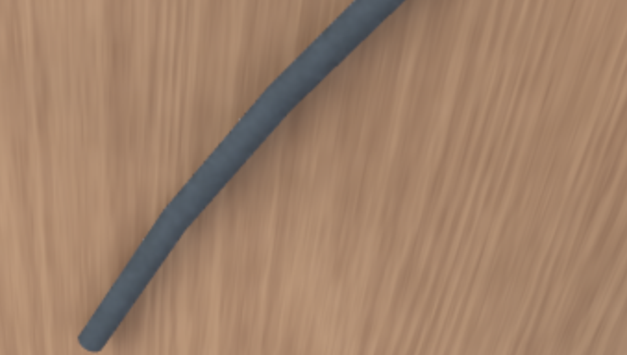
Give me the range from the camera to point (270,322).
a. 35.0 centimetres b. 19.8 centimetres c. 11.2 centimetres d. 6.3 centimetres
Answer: b
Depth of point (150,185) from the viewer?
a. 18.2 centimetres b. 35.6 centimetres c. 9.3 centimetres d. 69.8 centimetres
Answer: a
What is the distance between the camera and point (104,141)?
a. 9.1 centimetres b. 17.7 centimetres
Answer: b
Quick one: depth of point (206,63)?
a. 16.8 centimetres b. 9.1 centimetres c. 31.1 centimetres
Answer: a
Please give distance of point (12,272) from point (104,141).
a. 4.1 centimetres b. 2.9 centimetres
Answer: a
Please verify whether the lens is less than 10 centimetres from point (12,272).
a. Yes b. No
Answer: b
